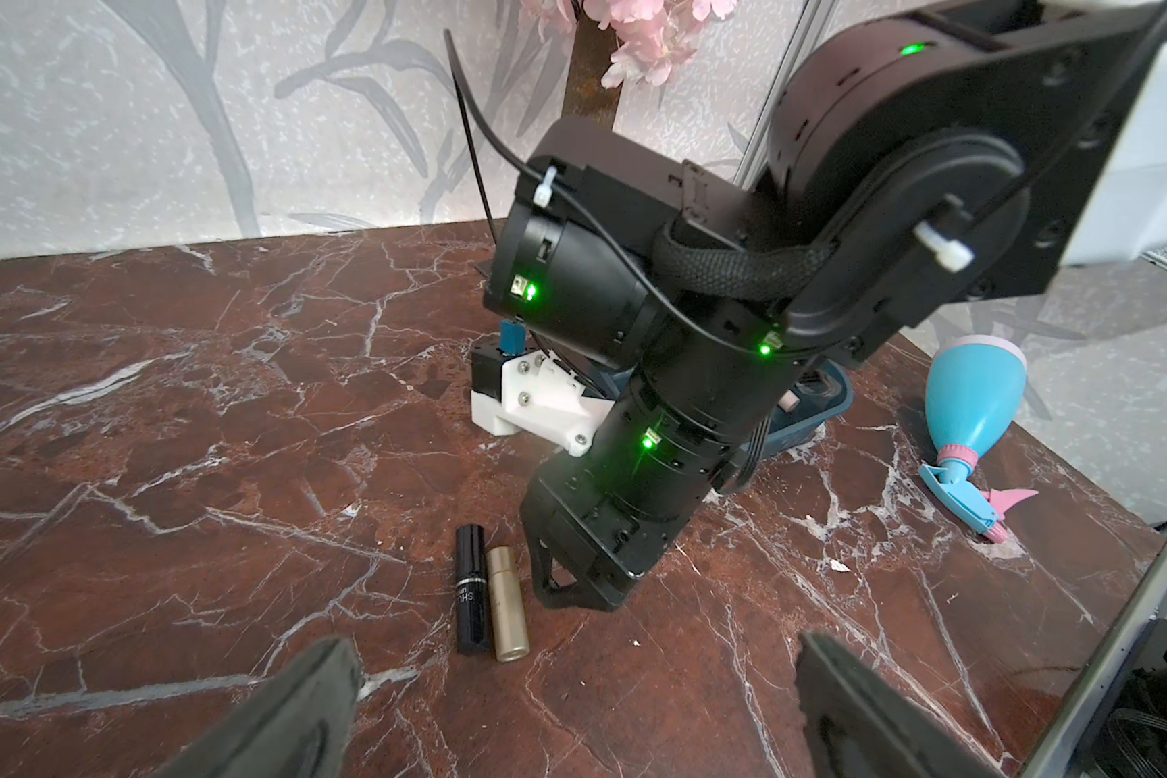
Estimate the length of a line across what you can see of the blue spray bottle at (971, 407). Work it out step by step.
Actual size ~ 21.0 cm
Edge pixels: (966, 336), (982, 534)
Apparent size = sqrt((982 - 966)**2 + (534 - 336)**2) = 199 px
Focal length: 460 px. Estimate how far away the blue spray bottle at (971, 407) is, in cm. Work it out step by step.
Depth = focal length * actual size / apparent size = 460 * 21.0 / 199 = 48.5 cm
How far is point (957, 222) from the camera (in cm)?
10.1
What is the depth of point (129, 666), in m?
0.25
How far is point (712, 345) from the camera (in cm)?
16.3
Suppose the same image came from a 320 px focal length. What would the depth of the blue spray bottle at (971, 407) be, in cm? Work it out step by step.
Depth = focal length * actual size / apparent size = 320 * 21.0 / 199 = 33.8 cm
